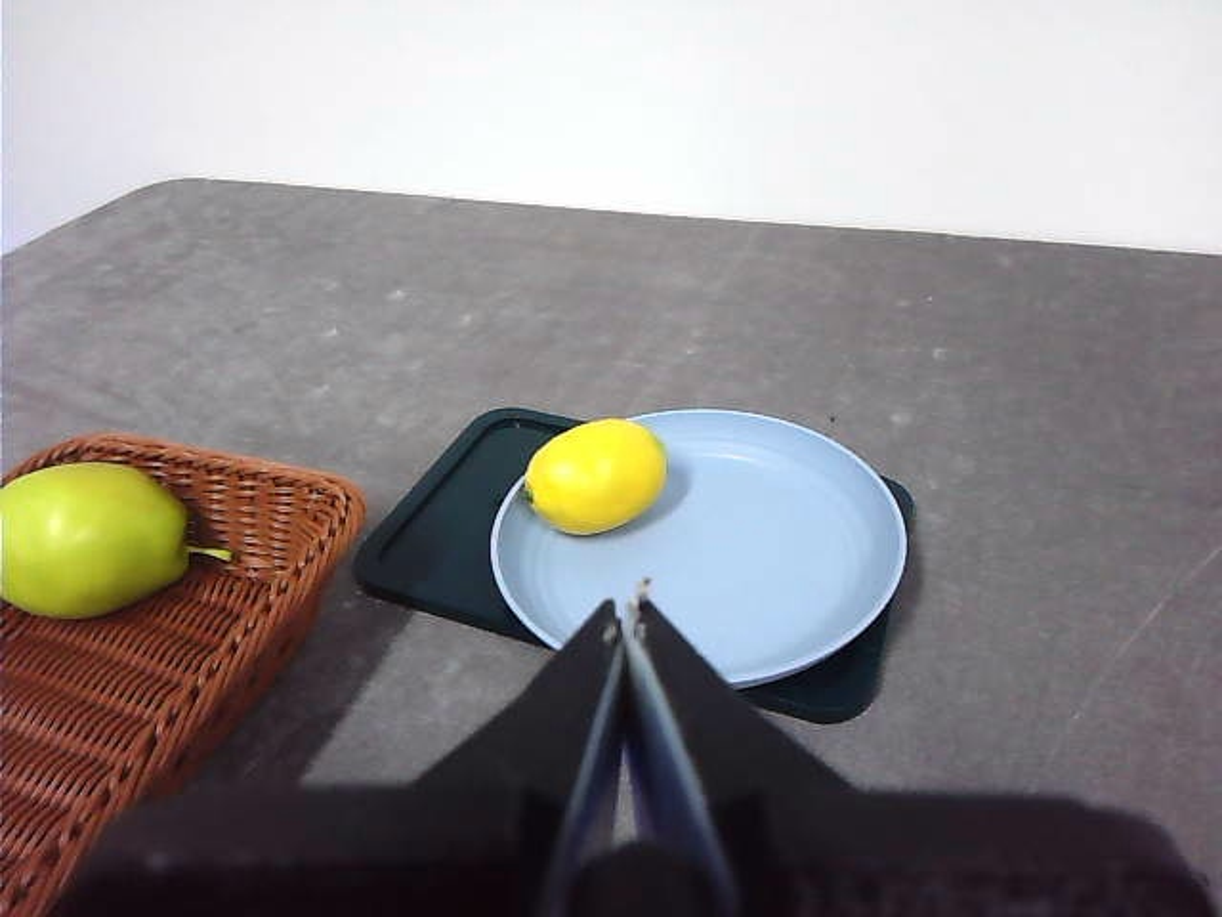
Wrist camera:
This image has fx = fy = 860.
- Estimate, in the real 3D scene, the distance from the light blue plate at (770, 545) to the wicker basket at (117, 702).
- 0.309 m.
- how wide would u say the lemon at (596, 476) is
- 0.072 m.
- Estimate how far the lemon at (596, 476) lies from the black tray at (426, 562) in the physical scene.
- 0.104 m.
